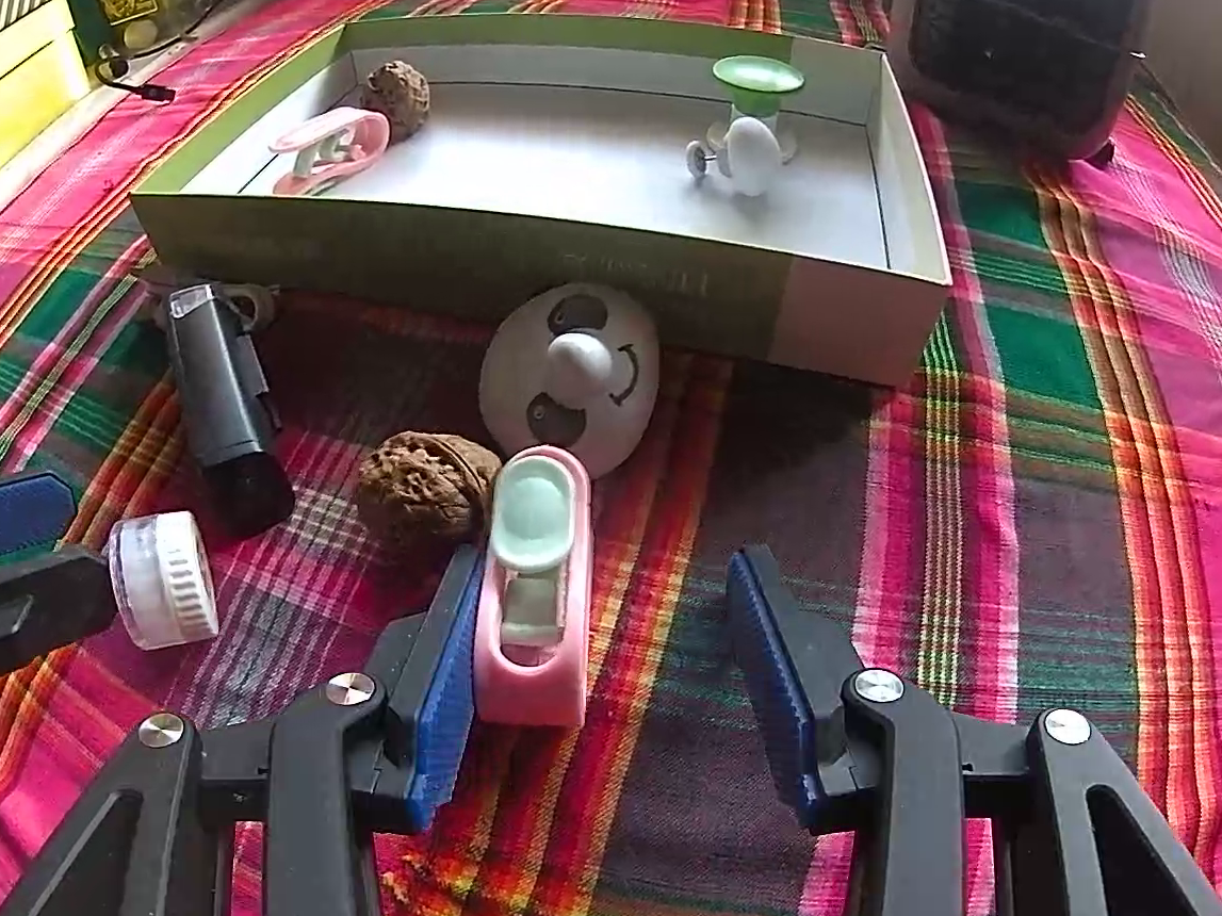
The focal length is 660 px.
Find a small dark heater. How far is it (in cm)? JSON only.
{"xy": [1027, 4], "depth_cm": 19.5}
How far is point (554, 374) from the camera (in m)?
0.14
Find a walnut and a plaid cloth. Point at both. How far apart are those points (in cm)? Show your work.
Walnut: at (420, 500), depth ≈ 11.7 cm
Plaid cloth: at (1144, 430), depth ≈ 14.6 cm
Offset in the image plane ≈ 19.5 cm
Depth offset = 14.6 − 11.7 = 2.9 cm
Total distance = √(offset in the image plane² + depth offset²) = √(19.5² + 2.9²) = 19.7 cm
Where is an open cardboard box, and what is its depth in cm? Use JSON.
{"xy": [505, 249], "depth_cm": 15.3}
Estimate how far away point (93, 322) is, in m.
0.19
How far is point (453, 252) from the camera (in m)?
0.16
